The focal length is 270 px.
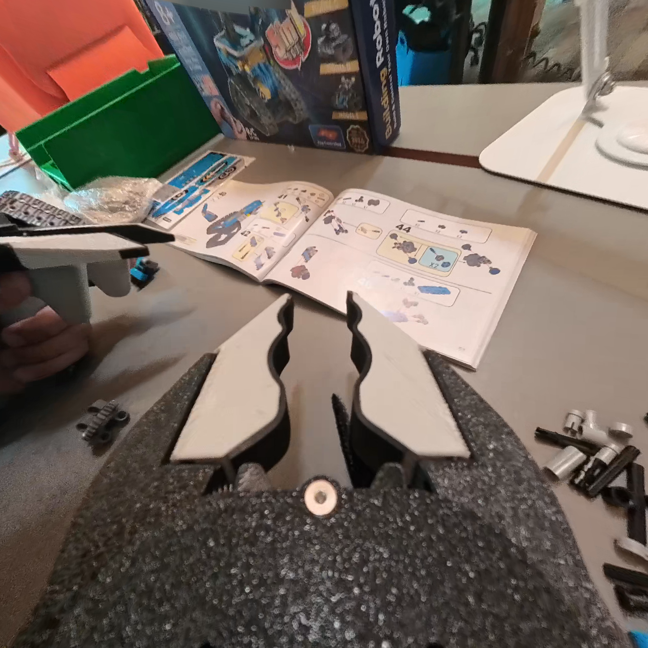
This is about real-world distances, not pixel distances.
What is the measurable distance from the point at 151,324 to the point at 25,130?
508 mm

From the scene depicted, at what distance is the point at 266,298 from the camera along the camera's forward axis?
0.239 metres

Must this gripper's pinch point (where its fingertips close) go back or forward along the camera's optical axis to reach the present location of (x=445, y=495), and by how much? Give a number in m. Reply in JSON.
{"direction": "back", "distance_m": 0.097}

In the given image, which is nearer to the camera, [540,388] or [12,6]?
[540,388]

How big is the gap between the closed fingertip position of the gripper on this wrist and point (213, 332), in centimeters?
12.5

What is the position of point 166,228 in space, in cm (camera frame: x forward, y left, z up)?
(35.6, 20.6, 12.5)

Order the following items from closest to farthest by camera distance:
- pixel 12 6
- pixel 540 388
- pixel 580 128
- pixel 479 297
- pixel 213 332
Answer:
pixel 540 388 < pixel 479 297 < pixel 213 332 < pixel 580 128 < pixel 12 6

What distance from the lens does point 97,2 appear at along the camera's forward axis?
18.78 inches

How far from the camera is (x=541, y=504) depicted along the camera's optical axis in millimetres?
54

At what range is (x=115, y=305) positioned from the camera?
289 mm

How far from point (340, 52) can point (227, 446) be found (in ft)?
1.122

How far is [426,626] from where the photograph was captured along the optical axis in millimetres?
38

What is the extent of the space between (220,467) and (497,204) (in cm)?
27.5

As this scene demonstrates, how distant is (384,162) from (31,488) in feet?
1.391

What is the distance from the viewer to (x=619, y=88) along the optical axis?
0.266 metres

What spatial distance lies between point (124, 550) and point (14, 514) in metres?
0.242

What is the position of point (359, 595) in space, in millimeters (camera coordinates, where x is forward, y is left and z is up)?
(40, -5, -40)

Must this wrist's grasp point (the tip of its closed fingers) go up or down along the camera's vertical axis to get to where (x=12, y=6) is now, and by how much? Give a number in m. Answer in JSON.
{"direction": "up", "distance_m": 0.460}

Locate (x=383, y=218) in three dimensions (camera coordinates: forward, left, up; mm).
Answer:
(240, -52, 93)

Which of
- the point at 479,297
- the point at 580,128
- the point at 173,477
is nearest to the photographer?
the point at 173,477

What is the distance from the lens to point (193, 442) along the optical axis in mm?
65

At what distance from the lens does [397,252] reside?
221 millimetres

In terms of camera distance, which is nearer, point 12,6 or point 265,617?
point 265,617

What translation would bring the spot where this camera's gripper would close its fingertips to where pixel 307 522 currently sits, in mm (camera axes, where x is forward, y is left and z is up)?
(-104, 2, -51)

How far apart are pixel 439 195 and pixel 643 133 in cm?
15.5

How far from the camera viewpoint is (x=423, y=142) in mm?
314

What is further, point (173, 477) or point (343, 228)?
point (343, 228)
